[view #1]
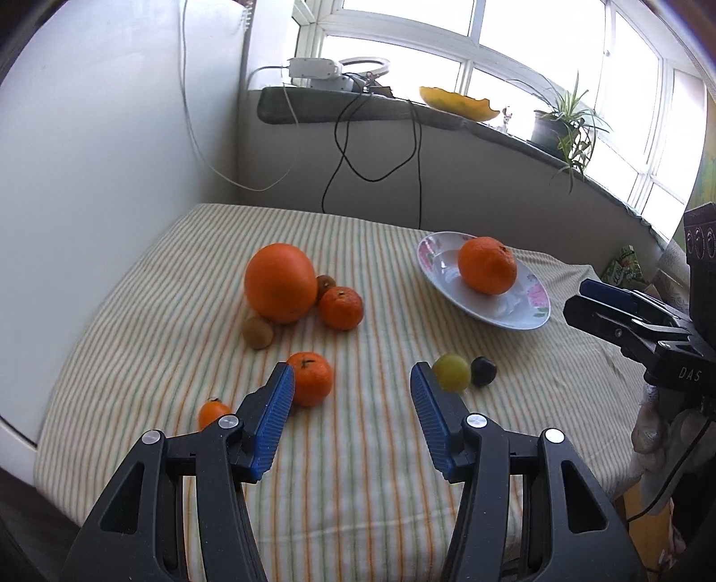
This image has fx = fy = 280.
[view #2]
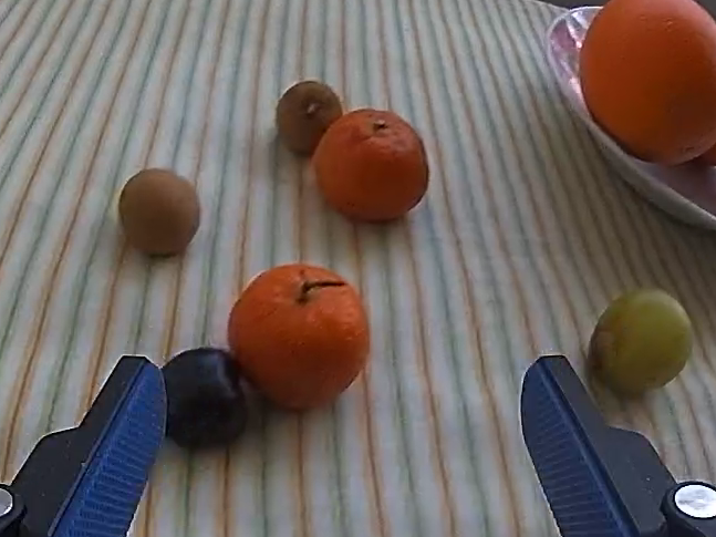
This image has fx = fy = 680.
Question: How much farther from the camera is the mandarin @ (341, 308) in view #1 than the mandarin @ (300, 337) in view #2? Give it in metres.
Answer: 0.066 meters

